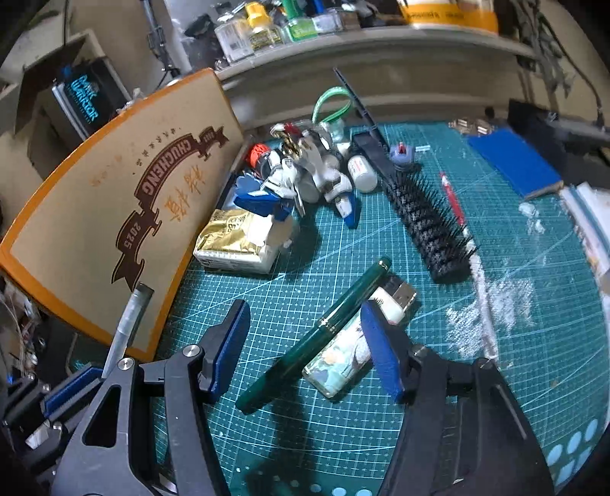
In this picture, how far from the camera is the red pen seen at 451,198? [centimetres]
17.0cm
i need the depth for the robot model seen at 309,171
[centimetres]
19.2cm
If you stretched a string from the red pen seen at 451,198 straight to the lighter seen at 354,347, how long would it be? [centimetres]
14.7cm
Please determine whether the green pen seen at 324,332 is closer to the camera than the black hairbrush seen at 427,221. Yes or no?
yes
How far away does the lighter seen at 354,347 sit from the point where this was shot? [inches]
4.7in
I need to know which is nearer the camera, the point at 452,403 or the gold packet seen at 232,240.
the point at 452,403
